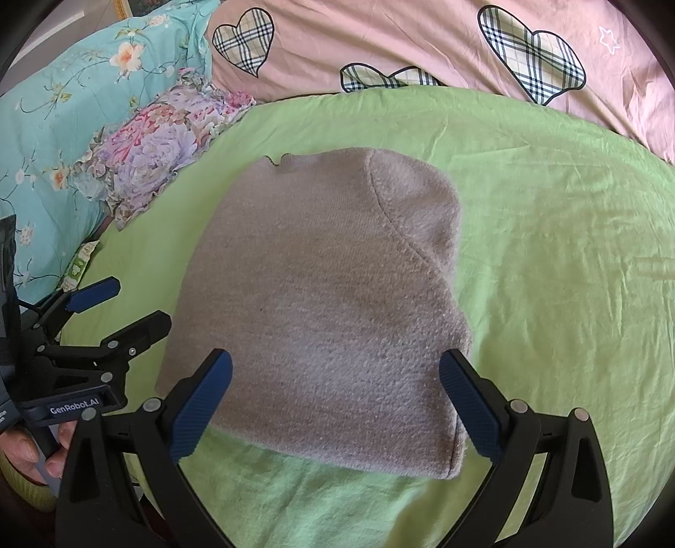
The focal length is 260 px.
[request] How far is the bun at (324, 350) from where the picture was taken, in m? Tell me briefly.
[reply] The camera can't see the bun from here.
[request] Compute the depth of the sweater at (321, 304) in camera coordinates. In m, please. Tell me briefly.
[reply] The sweater at (321, 304) appears at a camera distance of 0.160 metres.
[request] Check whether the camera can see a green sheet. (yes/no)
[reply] yes
